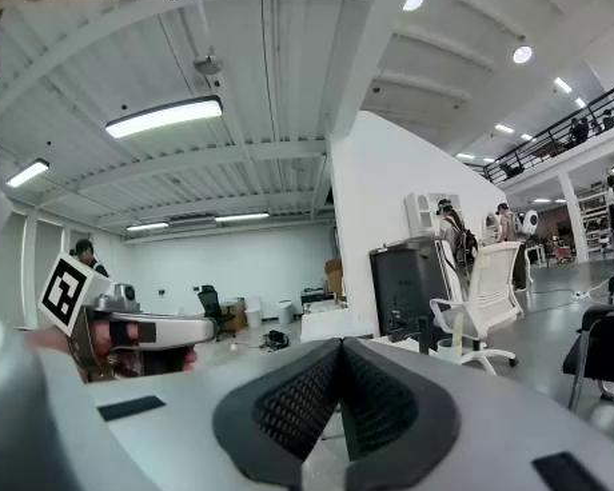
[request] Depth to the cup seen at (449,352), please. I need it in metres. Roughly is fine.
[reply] About 0.5 meters
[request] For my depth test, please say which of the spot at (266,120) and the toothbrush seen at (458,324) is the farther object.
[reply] The spot at (266,120)
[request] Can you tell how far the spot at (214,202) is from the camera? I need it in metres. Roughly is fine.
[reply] About 4.2 meters
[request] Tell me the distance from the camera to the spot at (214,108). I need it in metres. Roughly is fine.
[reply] About 1.5 meters
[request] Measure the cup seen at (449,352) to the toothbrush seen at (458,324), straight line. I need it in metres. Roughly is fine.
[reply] About 0.1 meters
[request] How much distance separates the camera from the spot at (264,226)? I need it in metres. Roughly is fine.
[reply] About 5.0 meters
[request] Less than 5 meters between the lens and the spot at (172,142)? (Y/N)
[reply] Y
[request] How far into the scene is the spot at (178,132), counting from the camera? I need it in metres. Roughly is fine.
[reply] About 2.1 meters
